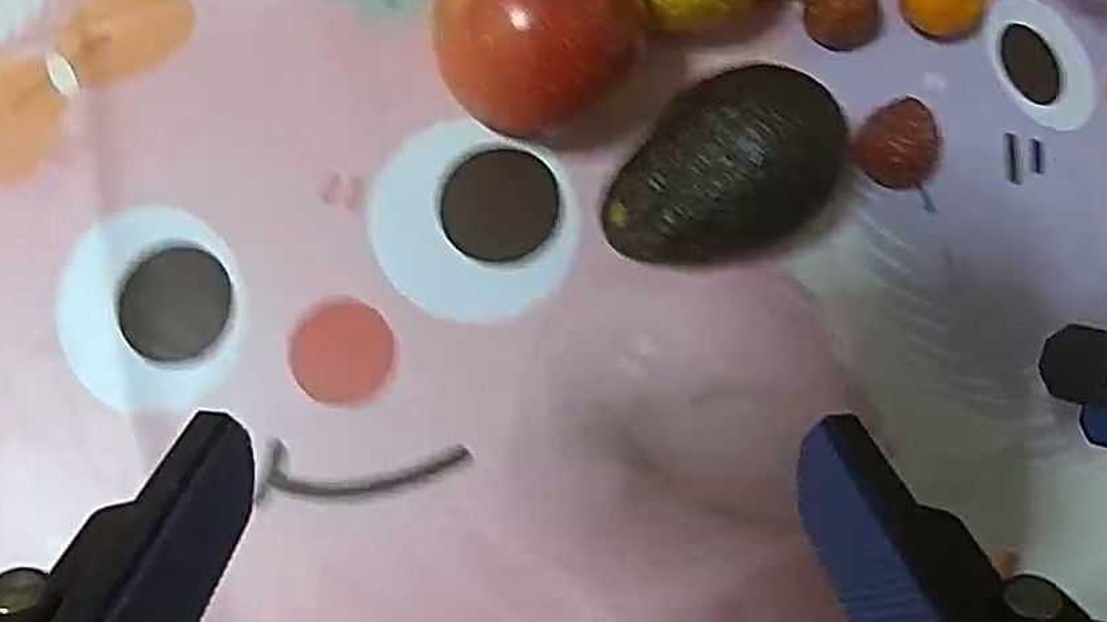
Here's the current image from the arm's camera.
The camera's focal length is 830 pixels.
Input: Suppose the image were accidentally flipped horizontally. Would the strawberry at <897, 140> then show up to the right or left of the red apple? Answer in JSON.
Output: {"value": "left"}
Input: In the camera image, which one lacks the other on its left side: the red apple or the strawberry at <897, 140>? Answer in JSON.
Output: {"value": "the red apple"}
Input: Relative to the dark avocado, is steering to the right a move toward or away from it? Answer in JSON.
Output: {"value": "toward"}
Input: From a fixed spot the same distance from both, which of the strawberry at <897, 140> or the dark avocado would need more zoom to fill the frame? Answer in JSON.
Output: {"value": "the strawberry"}
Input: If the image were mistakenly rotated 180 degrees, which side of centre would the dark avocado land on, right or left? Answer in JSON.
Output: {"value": "left"}
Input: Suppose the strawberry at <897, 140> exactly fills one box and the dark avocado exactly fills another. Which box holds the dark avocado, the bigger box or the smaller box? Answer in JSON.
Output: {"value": "the bigger box"}
